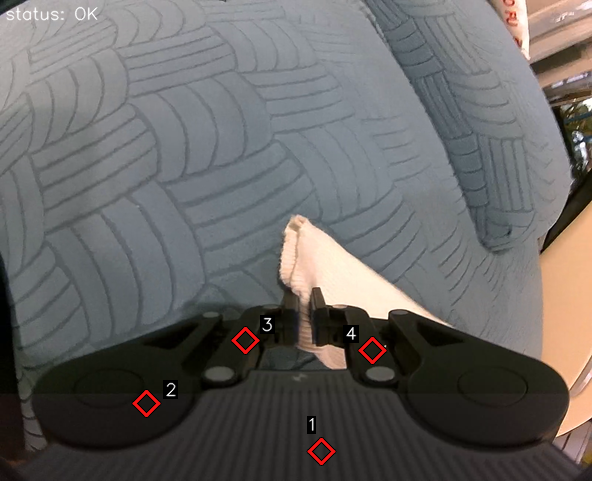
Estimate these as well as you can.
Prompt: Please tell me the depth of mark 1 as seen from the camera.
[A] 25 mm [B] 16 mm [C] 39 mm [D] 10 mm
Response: [C]

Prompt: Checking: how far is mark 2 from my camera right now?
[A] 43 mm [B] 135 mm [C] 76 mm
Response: [A]

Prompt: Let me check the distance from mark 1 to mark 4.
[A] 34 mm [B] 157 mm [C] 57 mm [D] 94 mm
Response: [A]

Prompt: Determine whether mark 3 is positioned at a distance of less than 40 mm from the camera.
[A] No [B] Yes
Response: [A]

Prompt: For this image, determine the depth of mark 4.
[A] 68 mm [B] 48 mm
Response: [A]

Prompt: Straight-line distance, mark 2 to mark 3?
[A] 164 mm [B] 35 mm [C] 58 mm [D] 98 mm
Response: [B]

